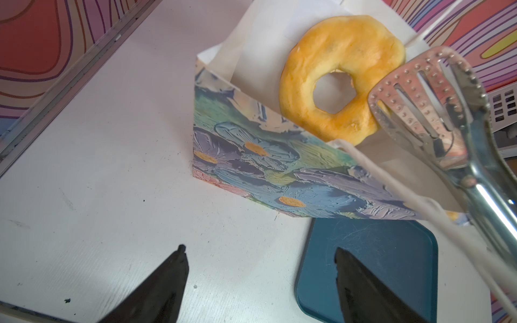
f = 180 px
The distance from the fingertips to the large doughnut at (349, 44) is 155 mm.
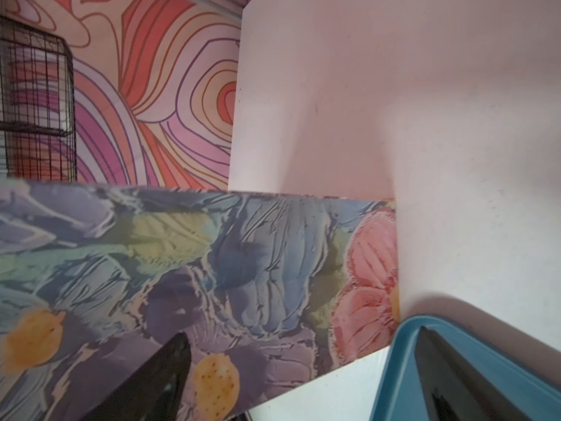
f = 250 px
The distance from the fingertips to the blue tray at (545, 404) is 138 mm.
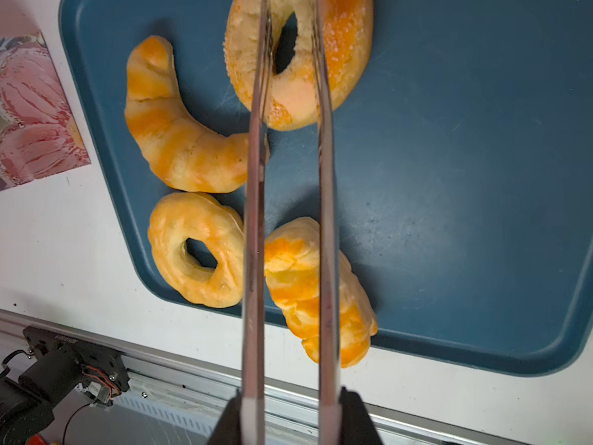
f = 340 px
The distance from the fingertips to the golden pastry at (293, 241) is 140 mm.
